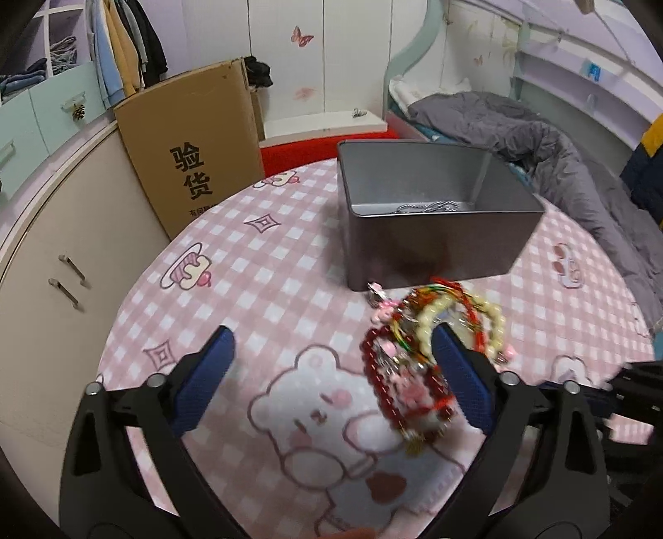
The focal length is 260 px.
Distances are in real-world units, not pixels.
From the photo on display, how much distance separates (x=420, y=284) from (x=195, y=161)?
82.7 cm

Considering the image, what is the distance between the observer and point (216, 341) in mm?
96

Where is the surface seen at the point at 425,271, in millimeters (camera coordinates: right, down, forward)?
(62, 10, 166)

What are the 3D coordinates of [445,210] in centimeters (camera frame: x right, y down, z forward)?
(10.8, -4.4, 22.8)

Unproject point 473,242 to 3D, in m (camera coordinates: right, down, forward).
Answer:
(0.089, -0.009, 0.147)

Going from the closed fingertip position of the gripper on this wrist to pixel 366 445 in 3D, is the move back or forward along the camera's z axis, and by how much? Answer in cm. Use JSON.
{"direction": "back", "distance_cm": 2.1}

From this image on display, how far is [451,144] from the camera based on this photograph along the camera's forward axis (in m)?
0.189

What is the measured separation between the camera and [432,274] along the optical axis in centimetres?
16.9

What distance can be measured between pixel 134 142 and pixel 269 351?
0.864m

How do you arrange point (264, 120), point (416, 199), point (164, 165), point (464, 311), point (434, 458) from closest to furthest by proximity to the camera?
point (434, 458)
point (464, 311)
point (416, 199)
point (164, 165)
point (264, 120)

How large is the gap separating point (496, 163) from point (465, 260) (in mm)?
103

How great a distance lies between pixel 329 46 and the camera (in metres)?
1.056

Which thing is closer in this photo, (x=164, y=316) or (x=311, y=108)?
(x=164, y=316)

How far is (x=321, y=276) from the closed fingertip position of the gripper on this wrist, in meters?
0.060

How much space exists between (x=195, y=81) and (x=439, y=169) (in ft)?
2.363

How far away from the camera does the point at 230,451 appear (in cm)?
10.4

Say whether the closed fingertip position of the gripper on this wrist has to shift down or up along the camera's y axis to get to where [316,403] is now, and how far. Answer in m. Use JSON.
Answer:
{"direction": "down", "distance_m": 0.048}

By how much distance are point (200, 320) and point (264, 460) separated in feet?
0.345

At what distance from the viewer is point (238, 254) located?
20.2 cm

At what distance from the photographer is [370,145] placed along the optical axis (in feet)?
0.619

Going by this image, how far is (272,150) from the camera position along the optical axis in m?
1.107

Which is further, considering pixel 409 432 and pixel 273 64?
pixel 273 64

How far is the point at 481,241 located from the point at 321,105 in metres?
1.483

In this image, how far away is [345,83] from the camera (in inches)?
49.29

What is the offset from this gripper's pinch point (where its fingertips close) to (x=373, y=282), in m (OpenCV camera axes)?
(0.026, -0.018, 0.038)

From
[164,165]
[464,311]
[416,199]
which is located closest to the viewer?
[464,311]

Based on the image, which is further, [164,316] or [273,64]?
[273,64]
